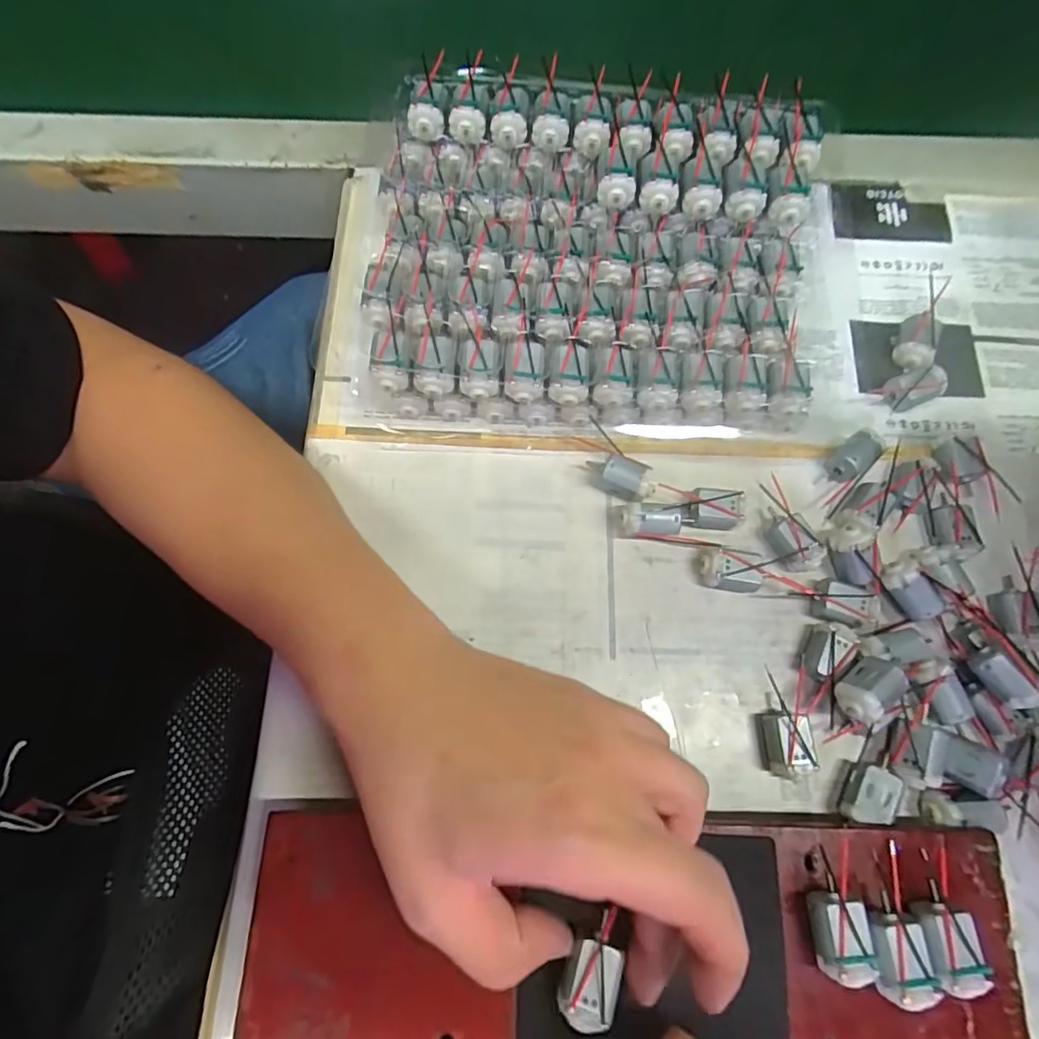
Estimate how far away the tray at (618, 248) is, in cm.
30.1
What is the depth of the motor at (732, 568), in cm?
27.6
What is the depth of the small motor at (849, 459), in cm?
29.3
